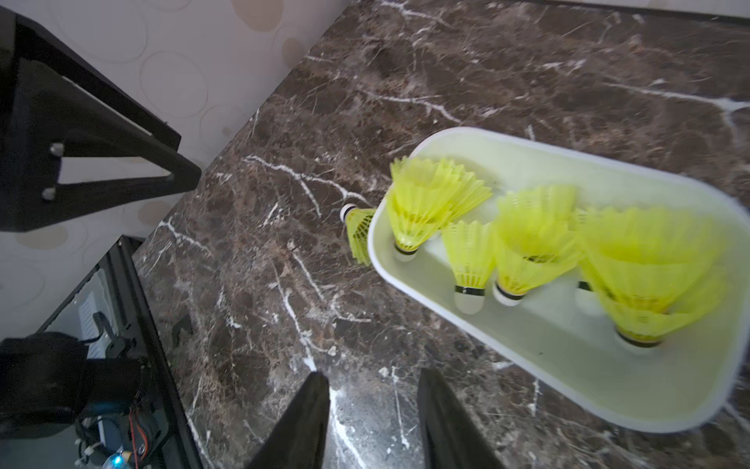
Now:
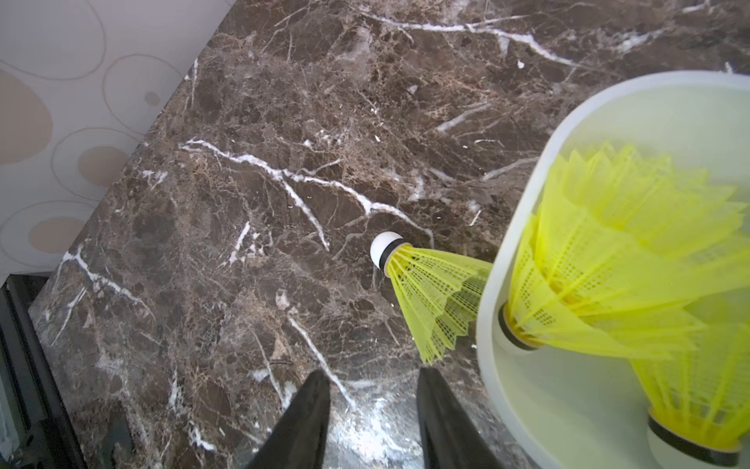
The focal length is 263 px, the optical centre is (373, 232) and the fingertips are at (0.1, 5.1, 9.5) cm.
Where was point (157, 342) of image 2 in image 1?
[213, 271]
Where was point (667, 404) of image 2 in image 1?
[460, 273]
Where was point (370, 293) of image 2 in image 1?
[340, 239]
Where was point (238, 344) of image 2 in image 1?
[262, 269]
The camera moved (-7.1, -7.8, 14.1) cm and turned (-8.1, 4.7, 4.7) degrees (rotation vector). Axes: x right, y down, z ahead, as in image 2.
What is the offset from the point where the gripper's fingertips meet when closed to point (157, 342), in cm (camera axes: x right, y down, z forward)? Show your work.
Same point in image 1: (213, 271)
Lens distortion: small
Without the rotation = (213, 271) rotated by (8.1, -4.7, -4.7) degrees = (187, 249)
Parallax in y = 249 - 342 = -93 px
Pixels from centre = 249 - 232 = 17 px
Depth = (focal length * move down - pixels from centre * move ahead) / parallax = (263 * (-7.8) - 17 * 14.1) / (-93) = (-2051.4 - 239.7) / (-93) = -2291.1 / (-93) = 24.6 cm
Right of the camera ≈ -20.3 cm
Down from the camera ≈ 9.6 cm
Offset = (right, down, depth) - fingertips = (-20.3, 9.6, 24.6) - (0.1, 5.1, 9.5) = (-20.4, 4.5, 15.1) cm
Between the fingers? no
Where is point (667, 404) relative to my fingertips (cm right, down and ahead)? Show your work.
Same point in image 1: (460, 273)
Lens distortion: small
Without the rotation = (460, 273) rotated by (8.1, -4.7, -4.7) degrees = (437, 229)
Parallax in x = 437 - 667 = -230 px
Pixels from centre = 437 - 373 = 64 px
Depth = (focal length * move right - pixels from centre * move ahead) / parallax = (263 * (-7.1) - 64 * 14.1) / (-230) = (-1867.3 - 902.4) / (-230) = -2769.7 / (-230) = 12.0 cm
Right of the camera ≈ 13.5 cm
Down from the camera ≈ 7.3 cm
Offset = (right, down, depth) - fingertips = (13.5, 7.3, 12.0) - (0.1, 5.1, 9.5) = (13.4, 2.2, 2.5) cm
Between the fingers? no
